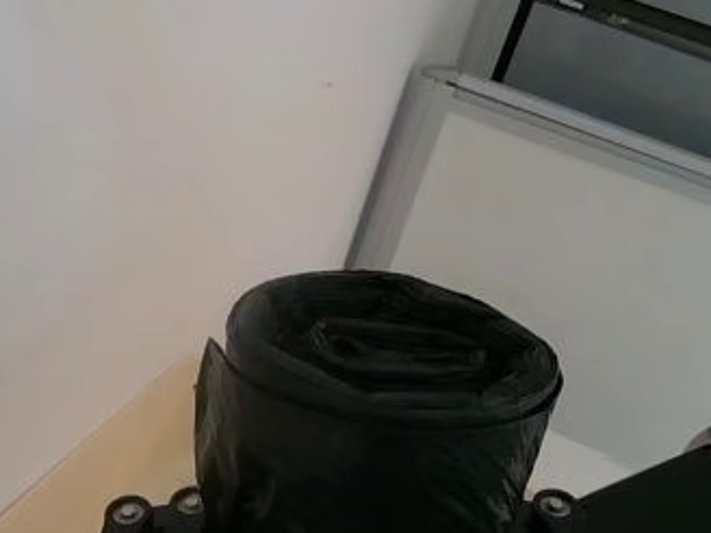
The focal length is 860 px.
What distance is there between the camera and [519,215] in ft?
2.454

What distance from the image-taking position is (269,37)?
0.429m

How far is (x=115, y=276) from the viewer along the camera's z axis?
369 millimetres

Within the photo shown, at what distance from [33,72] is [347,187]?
441mm

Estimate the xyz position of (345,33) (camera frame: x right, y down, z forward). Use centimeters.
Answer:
(-0.7, -14.1, 53.9)

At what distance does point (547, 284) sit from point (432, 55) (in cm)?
23.1

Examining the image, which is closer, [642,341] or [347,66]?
[347,66]

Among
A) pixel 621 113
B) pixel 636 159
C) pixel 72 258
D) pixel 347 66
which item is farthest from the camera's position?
pixel 621 113

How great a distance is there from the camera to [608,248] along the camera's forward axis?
2.416ft

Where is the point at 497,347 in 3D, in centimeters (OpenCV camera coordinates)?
(2.4, 1.4, 14.3)

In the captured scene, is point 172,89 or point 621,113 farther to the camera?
point 621,113

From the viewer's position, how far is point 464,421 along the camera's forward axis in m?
0.122

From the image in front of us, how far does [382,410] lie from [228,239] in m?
0.374

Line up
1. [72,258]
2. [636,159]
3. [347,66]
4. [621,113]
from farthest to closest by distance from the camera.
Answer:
[621,113], [636,159], [347,66], [72,258]

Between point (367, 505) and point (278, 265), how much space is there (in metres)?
0.479

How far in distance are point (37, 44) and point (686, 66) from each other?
2.445ft

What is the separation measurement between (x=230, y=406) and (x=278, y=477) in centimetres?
1.4

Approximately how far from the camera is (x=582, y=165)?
28.55 inches

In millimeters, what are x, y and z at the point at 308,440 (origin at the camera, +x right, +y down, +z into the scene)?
(-7, 26, 124)

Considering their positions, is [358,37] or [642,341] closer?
[358,37]

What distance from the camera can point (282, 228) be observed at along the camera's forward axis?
22.54 inches

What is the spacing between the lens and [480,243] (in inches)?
30.03

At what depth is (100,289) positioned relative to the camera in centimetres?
36.1
